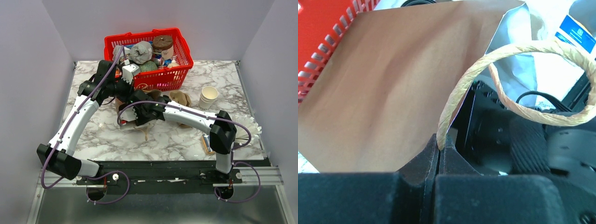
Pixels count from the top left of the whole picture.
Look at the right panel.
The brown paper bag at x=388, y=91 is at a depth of 21.9 centimeters.
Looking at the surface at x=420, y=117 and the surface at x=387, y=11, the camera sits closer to the surface at x=420, y=117.
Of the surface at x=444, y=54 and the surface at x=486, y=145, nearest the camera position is the surface at x=486, y=145.
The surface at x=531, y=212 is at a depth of 3.0 centimeters.
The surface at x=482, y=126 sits 17.3 centimeters from the camera.
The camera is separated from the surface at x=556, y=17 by 47.1 centimeters.
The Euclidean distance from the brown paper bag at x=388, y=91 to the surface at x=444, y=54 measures 7.5 centimeters.
